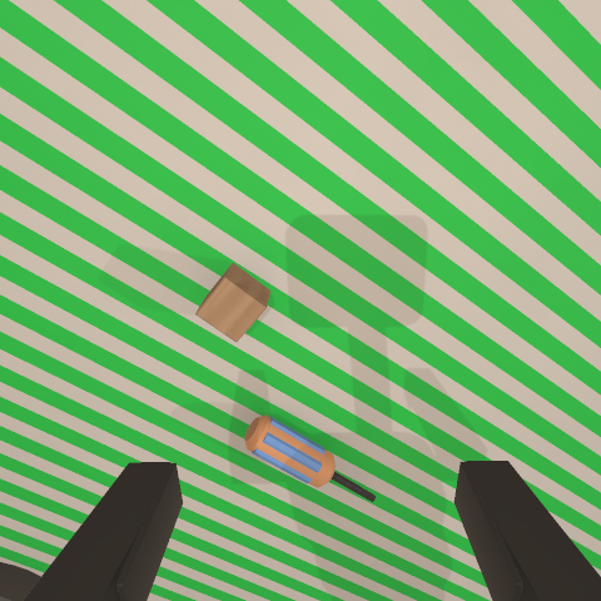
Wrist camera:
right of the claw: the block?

No

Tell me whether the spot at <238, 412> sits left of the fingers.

Yes

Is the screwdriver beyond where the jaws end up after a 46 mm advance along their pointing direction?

Yes

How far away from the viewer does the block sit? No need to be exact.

Approx. 156 mm

